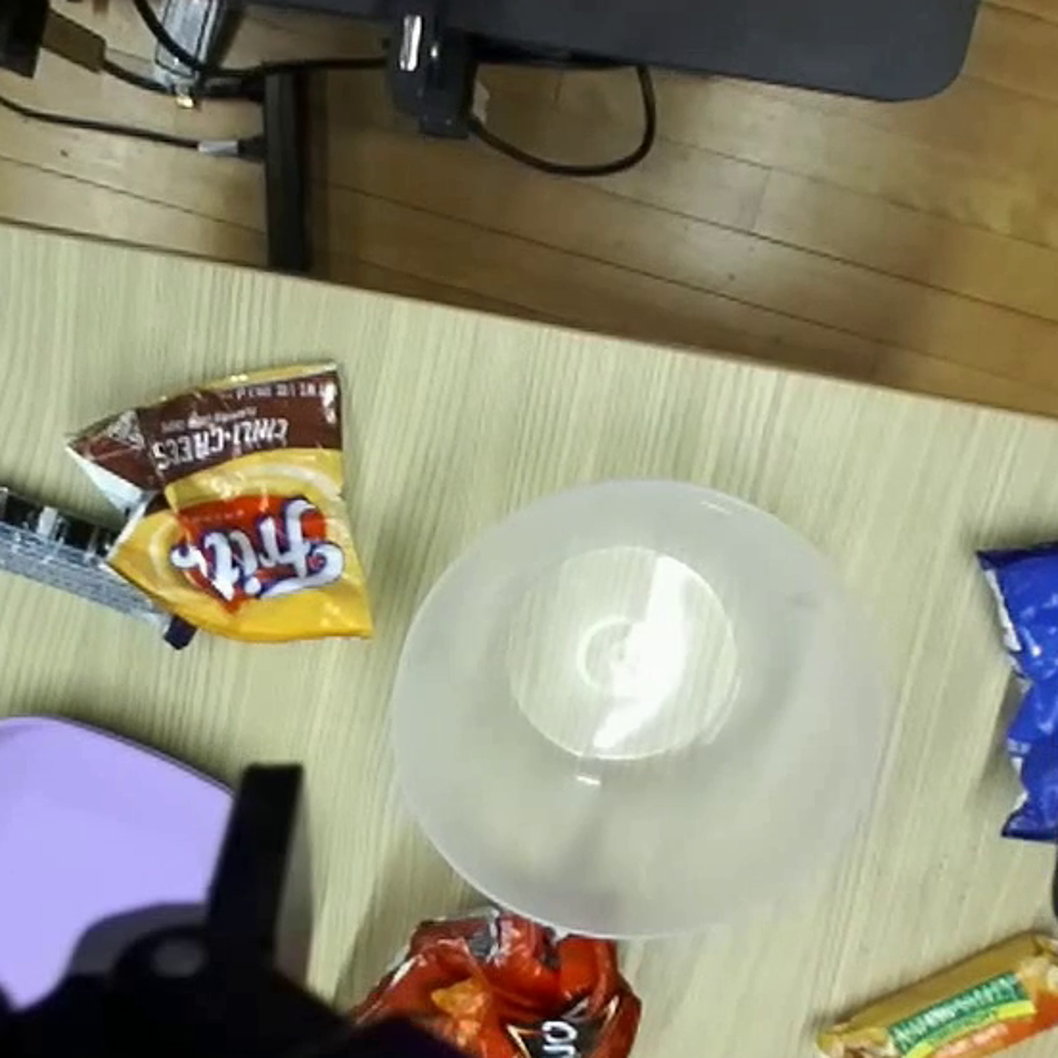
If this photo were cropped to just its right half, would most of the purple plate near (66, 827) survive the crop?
no
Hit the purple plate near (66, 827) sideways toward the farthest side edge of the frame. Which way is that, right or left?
right
